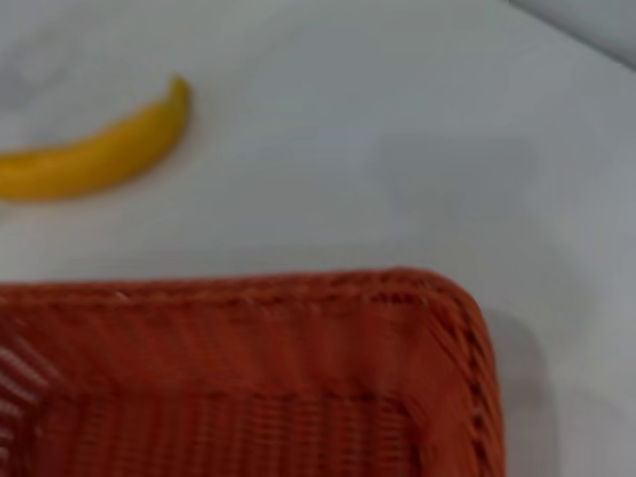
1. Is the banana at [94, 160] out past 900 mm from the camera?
no
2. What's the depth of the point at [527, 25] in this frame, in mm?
427 mm
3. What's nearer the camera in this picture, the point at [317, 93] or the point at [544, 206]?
the point at [544, 206]
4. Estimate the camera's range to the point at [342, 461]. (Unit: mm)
301 mm
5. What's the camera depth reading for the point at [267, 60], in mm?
459 mm
